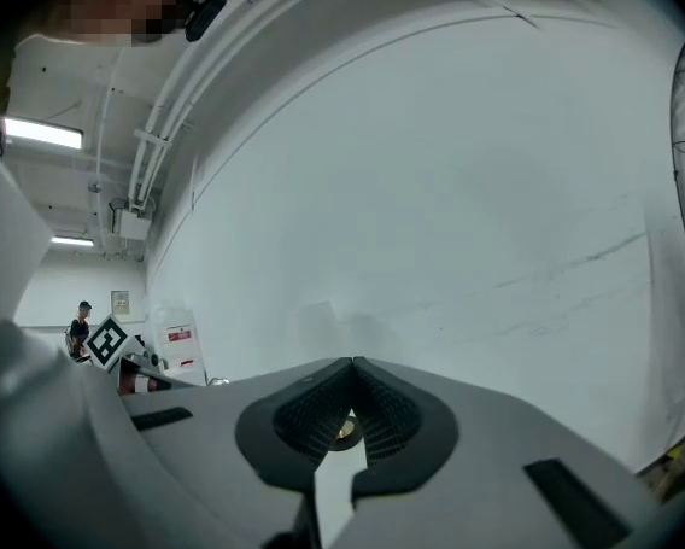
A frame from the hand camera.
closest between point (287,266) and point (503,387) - point (503,387)
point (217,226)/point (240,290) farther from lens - point (217,226)
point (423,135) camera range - 433 millimetres
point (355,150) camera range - 553 millimetres
